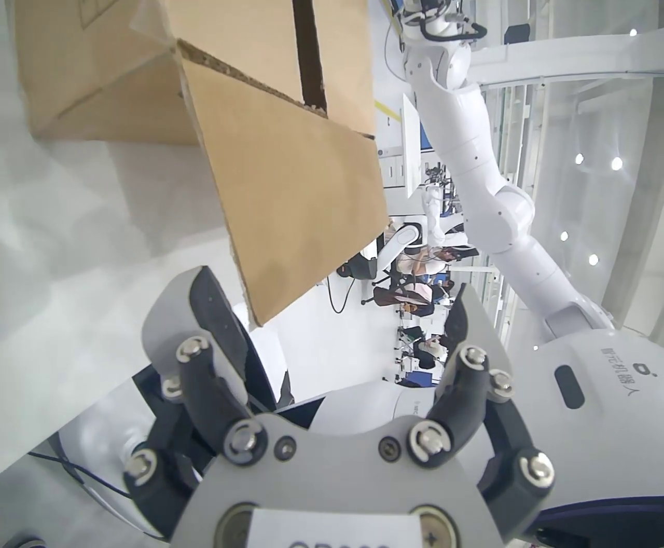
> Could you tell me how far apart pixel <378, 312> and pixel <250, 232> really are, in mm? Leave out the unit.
3607
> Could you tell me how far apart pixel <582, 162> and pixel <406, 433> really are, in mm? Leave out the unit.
7008
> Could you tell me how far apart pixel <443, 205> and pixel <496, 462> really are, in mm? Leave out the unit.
2066
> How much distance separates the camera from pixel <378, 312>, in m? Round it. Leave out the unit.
3.63
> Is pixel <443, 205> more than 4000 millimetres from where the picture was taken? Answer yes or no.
No.
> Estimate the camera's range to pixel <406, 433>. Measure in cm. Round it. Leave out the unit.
6
